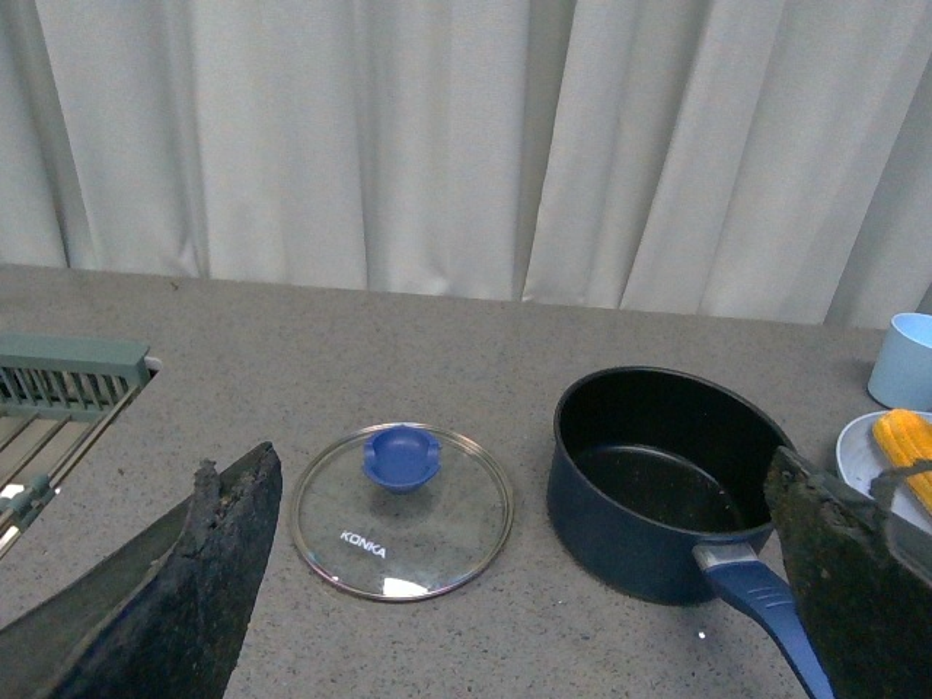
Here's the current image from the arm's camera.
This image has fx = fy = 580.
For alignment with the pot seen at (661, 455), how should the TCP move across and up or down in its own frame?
160mm to the right / 255mm down.
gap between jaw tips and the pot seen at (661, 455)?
435mm.
